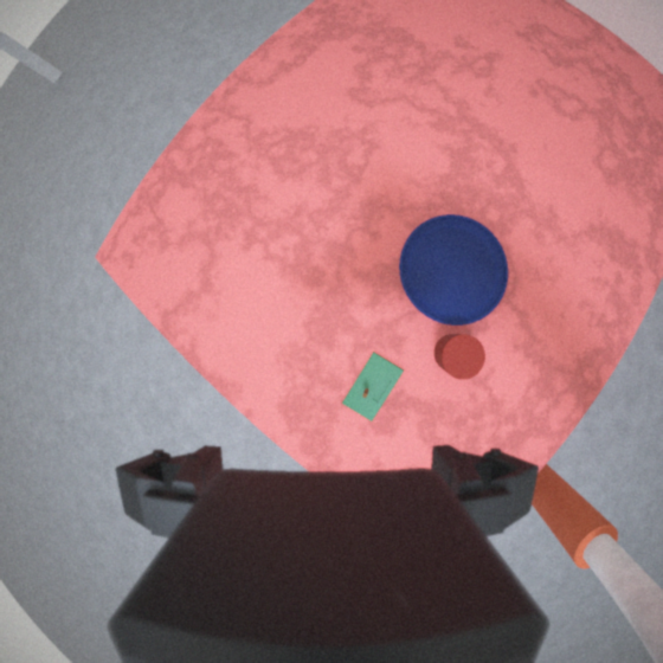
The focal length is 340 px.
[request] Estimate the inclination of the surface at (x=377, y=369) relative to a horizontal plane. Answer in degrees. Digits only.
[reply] 0
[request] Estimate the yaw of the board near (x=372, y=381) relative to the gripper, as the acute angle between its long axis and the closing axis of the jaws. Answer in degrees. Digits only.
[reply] 59
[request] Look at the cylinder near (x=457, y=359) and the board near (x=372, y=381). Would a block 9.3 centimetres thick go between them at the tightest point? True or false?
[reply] False
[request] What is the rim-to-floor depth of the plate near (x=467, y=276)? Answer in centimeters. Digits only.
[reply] 0.9
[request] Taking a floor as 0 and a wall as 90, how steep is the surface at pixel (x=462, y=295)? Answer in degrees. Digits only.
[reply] 0
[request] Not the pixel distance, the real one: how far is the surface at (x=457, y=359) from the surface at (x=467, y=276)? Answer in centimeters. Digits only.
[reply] 12.7
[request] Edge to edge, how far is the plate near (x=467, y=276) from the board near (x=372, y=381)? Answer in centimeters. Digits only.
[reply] 7.4
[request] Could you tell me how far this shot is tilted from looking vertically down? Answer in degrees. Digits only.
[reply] 10
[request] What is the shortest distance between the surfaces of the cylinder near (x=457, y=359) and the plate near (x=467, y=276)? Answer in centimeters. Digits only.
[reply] 1.0
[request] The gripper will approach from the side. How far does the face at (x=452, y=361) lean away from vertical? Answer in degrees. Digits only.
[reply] 90
